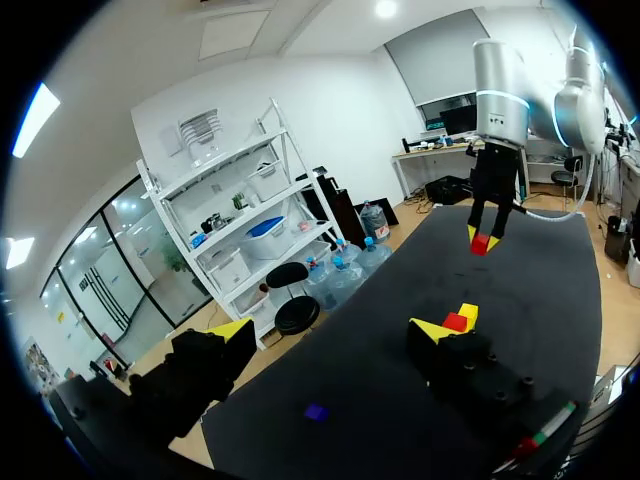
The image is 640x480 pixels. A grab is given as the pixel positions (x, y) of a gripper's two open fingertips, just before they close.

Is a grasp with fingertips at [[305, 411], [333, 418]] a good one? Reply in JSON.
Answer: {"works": true}

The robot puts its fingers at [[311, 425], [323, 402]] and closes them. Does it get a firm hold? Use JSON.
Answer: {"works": true}

